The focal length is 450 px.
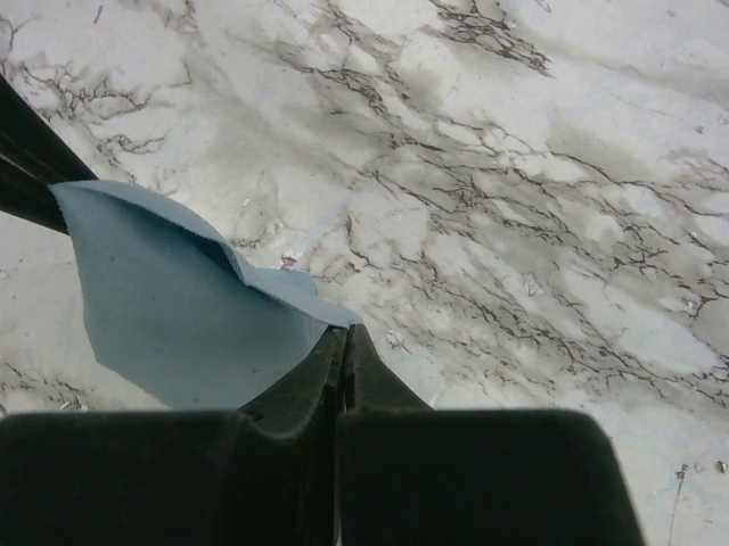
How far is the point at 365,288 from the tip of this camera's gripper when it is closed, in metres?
0.06

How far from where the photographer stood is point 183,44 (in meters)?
0.25

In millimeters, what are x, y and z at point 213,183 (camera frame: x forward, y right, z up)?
(225, -78, 47)

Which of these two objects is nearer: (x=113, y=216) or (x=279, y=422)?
(x=279, y=422)

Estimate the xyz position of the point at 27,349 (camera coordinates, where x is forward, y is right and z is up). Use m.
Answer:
(0.206, -0.159, -0.034)

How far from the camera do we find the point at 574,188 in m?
0.22

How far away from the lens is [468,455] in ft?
0.10

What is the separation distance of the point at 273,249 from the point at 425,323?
3.15 inches

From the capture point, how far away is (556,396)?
0.20m

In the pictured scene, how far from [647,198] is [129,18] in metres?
0.30

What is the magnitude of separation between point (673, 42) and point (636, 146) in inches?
2.74

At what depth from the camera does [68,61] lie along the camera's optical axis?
246 mm

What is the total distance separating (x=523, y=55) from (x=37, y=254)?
0.27 meters

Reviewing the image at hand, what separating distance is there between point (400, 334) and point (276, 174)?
0.333 ft

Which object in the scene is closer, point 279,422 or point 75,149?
point 279,422

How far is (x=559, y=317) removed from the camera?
204 millimetres

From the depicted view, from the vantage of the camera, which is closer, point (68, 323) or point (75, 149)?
point (68, 323)

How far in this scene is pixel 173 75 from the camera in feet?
0.79

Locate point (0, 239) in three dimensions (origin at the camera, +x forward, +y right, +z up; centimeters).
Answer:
(22.0, -18.3, 1.8)

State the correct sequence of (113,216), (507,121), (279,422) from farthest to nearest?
(507,121) → (113,216) → (279,422)

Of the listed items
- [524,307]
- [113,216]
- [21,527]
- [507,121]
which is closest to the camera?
[21,527]

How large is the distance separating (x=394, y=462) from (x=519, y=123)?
0.761 feet

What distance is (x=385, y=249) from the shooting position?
21.4 centimetres

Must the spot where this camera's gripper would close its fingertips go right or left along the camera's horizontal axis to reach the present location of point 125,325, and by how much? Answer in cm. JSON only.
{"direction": "left", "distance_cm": 5.6}

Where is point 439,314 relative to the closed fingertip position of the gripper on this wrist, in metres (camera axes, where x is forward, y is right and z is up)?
(0.057, 0.038, 0.002)

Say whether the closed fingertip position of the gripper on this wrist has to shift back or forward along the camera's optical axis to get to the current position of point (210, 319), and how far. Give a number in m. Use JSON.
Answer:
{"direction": "back", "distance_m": 0.027}

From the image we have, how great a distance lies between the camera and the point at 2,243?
0.22m
